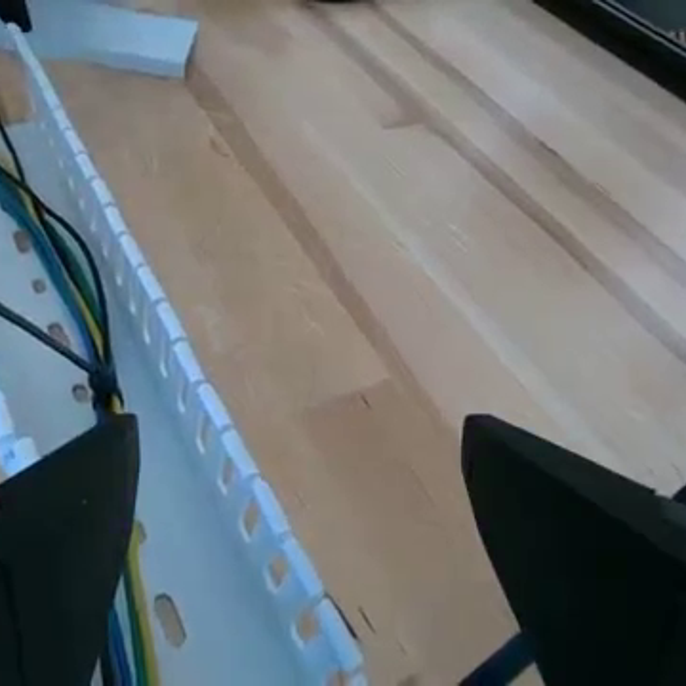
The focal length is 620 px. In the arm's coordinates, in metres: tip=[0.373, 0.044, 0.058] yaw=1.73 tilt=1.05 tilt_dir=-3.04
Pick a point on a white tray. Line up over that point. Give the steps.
White tray: at (225, 561)
Spot straight below the gripper: (276, 581)
Offset right in the picture ~ -0.013 m
Offset up in the picture ~ 0.006 m
Picture right, in the arm's axes = (cos(yaw), sin(yaw)) = (cos(1.73), sin(1.73)) = (-0.159, 0.987)
Picture up, in the arm's axes = (-sin(yaw), cos(yaw)) = (-0.987, -0.159)
Move = offset right * picture right + offset up * picture up = -0.013 * (-0.159, 0.987) + 0.006 * (-0.987, -0.159) = (-0.004, -0.014) m
Target = tip + move = (0.373, 0.044) + (-0.004, -0.014) = (0.369, 0.030) m
Length of the move = sqrt((-0.004)**2 + (-0.014)**2) = 0.015 m
Lined up to begin with (within 0.02 m)? 0.015 < 0.02, so yes
